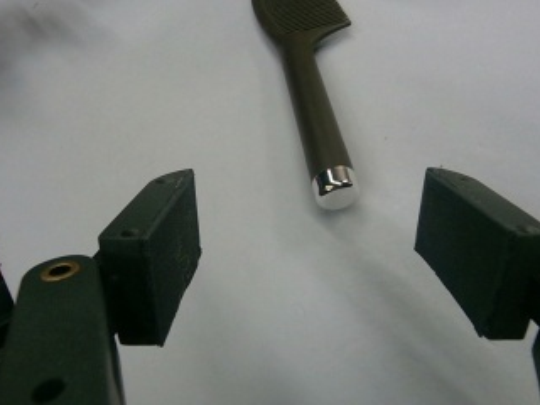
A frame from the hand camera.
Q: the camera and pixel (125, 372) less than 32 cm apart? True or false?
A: true
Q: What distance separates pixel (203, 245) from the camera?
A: 17.7 cm
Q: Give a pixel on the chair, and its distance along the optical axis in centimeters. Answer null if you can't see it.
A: null
